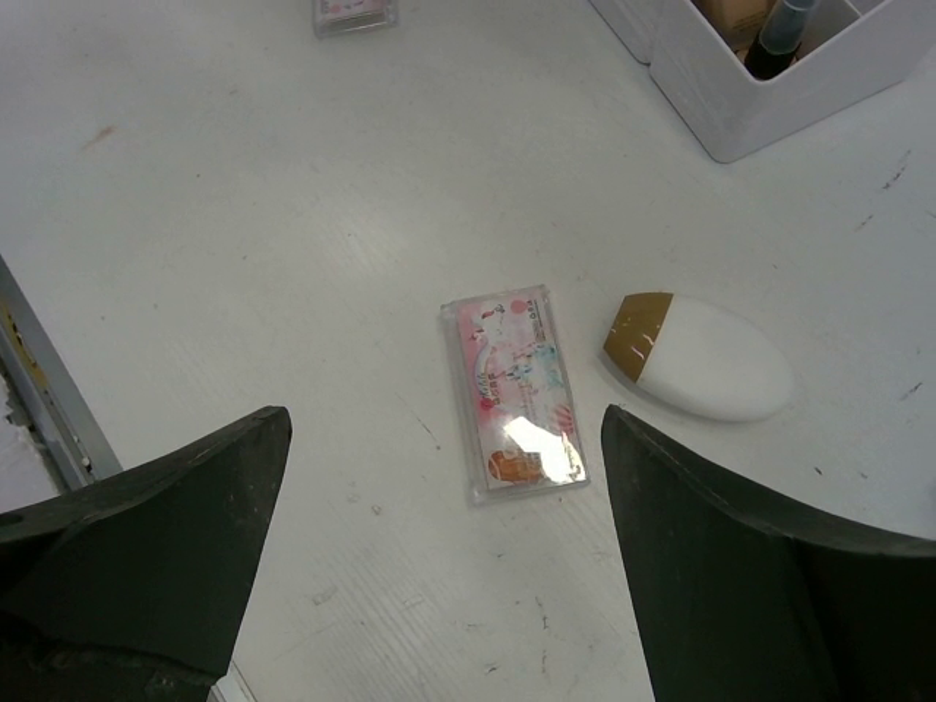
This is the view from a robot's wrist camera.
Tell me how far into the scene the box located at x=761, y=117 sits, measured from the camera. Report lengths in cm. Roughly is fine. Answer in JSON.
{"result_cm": 32}
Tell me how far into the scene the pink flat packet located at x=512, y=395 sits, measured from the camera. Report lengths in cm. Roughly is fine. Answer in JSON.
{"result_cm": 31}
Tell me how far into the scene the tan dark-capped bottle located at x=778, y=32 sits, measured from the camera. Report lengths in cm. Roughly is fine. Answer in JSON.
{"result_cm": 29}
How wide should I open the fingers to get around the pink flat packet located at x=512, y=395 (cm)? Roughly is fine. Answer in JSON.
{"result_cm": 7}
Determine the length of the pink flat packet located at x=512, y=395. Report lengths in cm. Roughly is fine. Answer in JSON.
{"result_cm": 11}
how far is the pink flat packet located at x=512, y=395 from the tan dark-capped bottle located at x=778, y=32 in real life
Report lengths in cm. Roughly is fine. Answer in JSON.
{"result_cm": 23}
